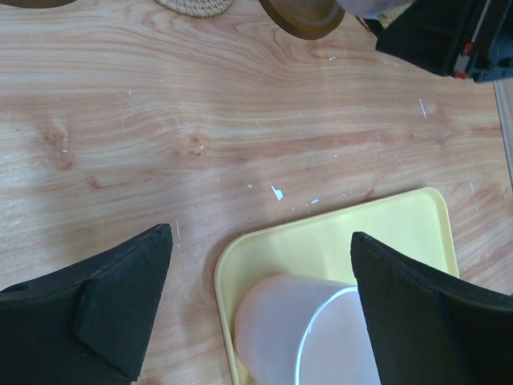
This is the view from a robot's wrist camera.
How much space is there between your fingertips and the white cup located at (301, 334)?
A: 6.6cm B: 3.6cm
A: 6.6cm

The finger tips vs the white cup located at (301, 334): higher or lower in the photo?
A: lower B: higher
B: higher

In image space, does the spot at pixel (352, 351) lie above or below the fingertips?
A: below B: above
A: below

